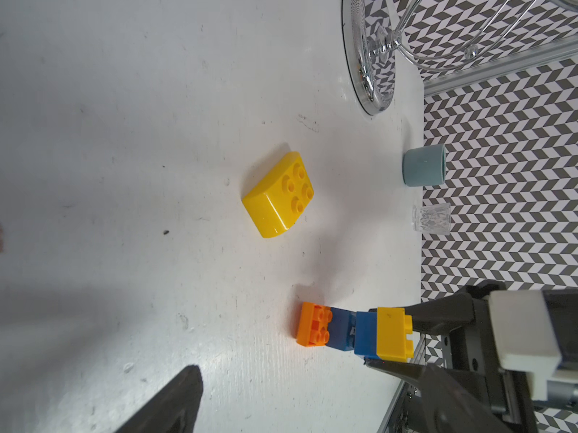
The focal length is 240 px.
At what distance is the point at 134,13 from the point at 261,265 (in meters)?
0.144

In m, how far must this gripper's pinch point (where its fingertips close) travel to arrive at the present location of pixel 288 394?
0.140

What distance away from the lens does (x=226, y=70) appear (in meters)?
0.159

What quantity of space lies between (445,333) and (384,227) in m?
0.232

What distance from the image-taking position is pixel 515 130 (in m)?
0.619

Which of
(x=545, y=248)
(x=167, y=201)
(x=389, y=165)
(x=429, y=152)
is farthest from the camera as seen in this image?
(x=545, y=248)

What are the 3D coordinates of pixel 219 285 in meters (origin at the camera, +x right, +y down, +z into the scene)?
(-0.042, 0.041, 0.150)

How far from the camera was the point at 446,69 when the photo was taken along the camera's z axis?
64.2 cm

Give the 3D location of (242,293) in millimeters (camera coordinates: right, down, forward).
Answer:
(-31, 50, 165)

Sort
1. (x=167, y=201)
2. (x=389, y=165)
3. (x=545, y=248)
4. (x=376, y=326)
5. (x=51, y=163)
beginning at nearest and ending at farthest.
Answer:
(x=51, y=163) → (x=167, y=201) → (x=376, y=326) → (x=389, y=165) → (x=545, y=248)

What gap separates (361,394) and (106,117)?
0.390 meters

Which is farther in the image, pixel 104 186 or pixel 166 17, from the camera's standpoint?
pixel 166 17

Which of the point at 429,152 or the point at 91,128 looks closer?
the point at 91,128

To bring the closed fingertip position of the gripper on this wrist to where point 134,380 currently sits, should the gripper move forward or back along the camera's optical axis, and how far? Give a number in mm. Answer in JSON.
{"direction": "forward", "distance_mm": 18}

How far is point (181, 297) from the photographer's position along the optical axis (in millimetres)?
130

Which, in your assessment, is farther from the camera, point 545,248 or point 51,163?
point 545,248

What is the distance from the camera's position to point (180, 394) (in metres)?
0.078

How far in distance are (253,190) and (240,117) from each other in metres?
0.046

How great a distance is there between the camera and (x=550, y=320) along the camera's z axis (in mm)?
108

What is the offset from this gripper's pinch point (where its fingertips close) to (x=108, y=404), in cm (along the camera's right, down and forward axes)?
(-8.1, 2.0, 1.0)

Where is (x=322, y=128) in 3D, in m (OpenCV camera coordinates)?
(0.036, -0.084, 0.255)

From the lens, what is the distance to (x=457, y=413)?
0.201 feet

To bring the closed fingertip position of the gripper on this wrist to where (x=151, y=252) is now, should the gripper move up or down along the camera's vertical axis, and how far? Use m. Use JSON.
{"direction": "up", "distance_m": 0.039}

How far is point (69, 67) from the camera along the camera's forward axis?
0.099 m

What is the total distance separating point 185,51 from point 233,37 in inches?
1.68

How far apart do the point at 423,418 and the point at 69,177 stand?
639 mm

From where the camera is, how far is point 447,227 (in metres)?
0.560
